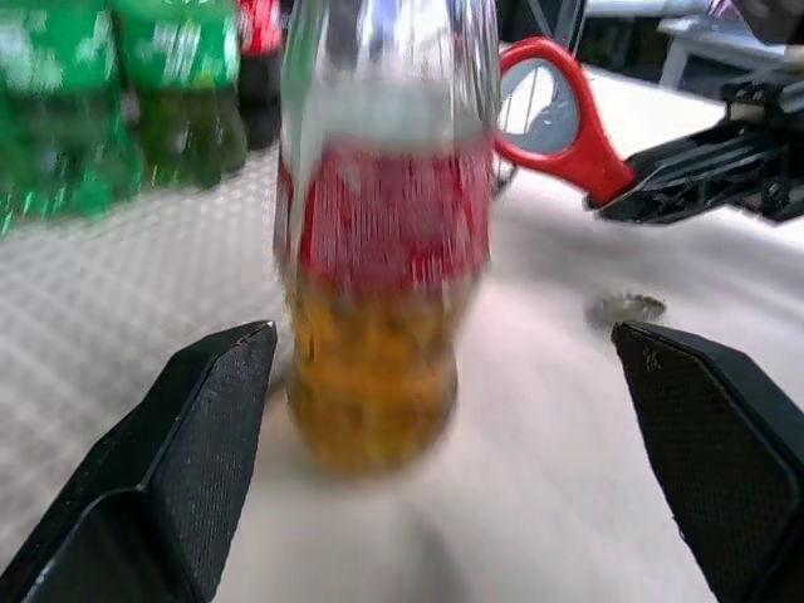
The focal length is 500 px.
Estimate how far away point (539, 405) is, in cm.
18.5
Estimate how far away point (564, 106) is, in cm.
21.5
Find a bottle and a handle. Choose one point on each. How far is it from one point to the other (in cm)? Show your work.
Bottle: at (180, 50), depth: about 23.9 cm
Handle: at (587, 163), depth: about 22.3 cm
Gap across the image: about 19.9 cm
Depth gap = 23.9 - 22.3 = 1.6 cm
Straight-line distance = sqrt(gap across the image^2 + depth gap^2) = sqrt(19.9^2 + 1.6^2) = 20.0 cm
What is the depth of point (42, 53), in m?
0.213
